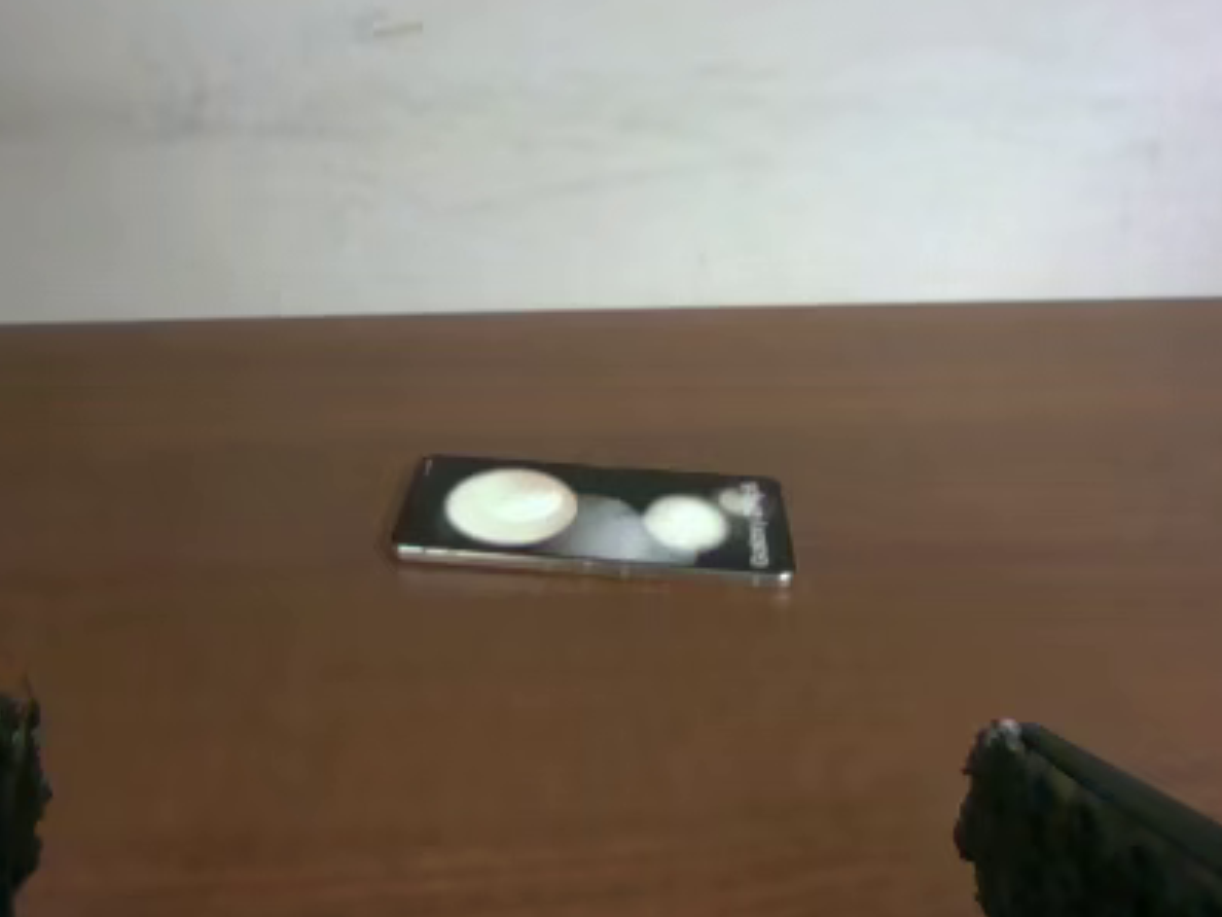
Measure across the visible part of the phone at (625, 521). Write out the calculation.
Actual span: about 17.1 cm
Edges: (401, 506), (789, 533)
Span in the image = sqrt((789 - 401)^2 + (533 - 506)^2) = 389 px
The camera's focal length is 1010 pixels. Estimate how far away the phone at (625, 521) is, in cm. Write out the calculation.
Distance = focal length * actual span / span in the image = 1010 * 17.1 / 389 = 44.4 cm
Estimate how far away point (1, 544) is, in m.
0.434
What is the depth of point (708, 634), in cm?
37.8
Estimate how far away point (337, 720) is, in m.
0.343
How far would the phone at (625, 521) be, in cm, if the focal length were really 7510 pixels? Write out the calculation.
Distance = focal length * actual span / span in the image = 7510 * 17.1 / 389 = 330.1 cm
